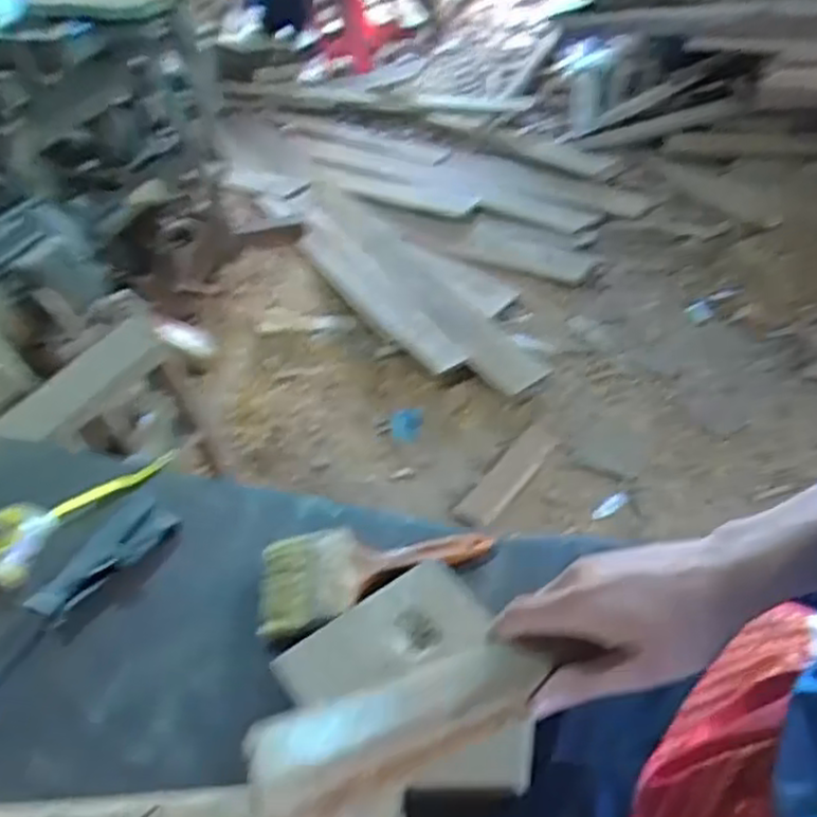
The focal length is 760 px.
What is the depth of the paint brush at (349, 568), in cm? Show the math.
Edge pixels: (261, 638), (490, 536)
Actual size across the view ≈ 21.0 cm
Apparent size = √((490 − 261)² + (638 − 536)²) = 251 px
Depth = focal length × actual size ÷ apparent size = 760 × 21.0 ÷ 251 = 63.6 cm
